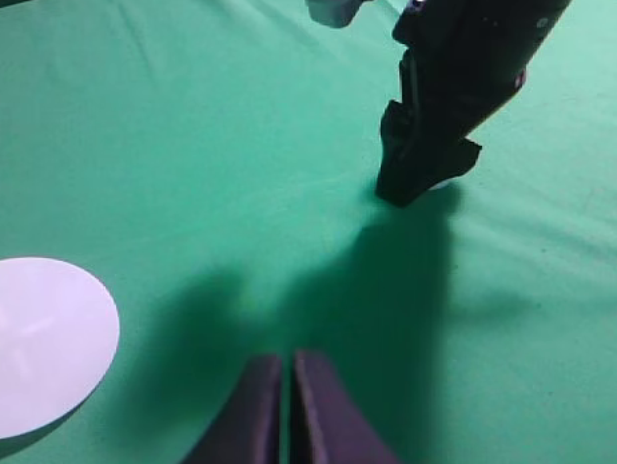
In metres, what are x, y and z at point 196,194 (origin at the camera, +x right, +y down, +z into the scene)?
(-0.076, -0.026, 0.445)

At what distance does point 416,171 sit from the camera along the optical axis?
0.395 m

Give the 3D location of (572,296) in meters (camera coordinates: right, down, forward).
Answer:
(0.147, 0.036, 0.378)

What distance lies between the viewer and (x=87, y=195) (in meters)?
0.448

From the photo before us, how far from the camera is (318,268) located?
399 millimetres

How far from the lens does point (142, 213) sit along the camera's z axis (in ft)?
1.429

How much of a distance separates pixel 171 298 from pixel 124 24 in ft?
1.049

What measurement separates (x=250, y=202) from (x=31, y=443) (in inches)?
7.69

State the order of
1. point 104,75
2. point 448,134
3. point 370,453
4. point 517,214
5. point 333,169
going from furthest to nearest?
point 104,75 > point 333,169 > point 517,214 > point 448,134 > point 370,453

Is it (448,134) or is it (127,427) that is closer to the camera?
(127,427)

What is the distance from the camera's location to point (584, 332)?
0.363 m

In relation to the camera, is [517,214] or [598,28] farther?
[598,28]

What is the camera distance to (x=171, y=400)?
1.127 feet

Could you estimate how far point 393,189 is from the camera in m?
0.417

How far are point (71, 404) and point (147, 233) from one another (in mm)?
124

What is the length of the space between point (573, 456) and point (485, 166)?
0.200 meters

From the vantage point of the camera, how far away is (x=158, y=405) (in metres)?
0.342

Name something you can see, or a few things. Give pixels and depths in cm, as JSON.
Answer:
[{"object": "white round plate", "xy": [7, 348], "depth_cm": 36.0}]
